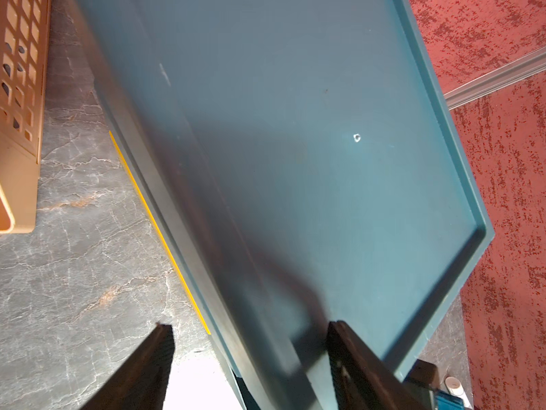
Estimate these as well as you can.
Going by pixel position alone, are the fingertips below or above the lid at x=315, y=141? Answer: Below
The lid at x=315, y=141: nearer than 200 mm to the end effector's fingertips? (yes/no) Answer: Yes
